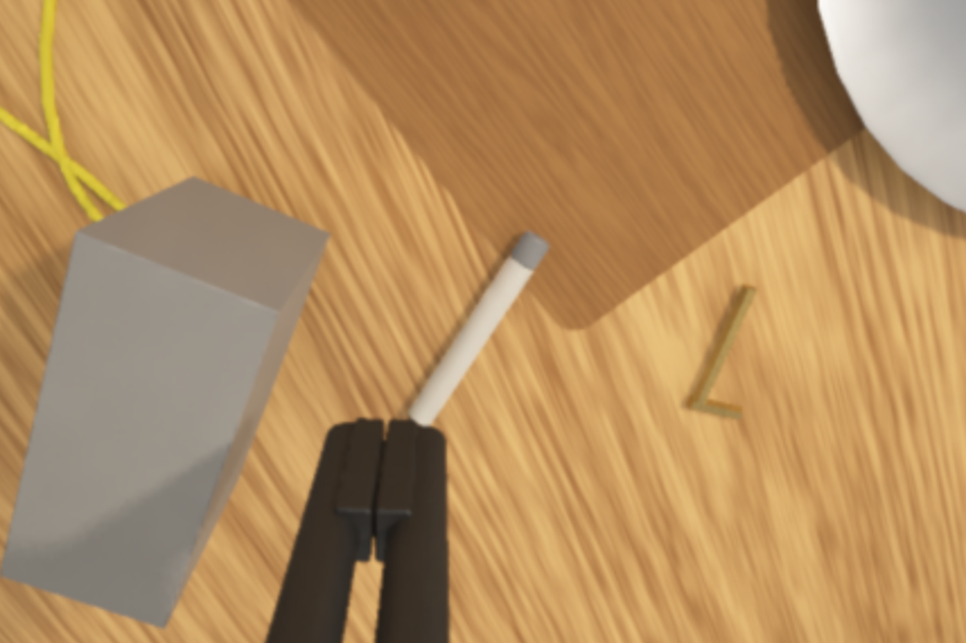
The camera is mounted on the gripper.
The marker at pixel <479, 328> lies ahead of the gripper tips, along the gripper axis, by 11.3 cm.
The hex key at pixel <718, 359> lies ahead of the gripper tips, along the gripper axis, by 11.9 cm.
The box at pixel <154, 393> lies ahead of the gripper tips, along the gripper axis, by 3.1 cm.
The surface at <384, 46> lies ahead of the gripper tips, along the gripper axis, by 12.6 cm.
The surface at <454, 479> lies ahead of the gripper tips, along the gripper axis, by 12.5 cm.
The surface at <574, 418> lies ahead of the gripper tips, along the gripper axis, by 12.5 cm.
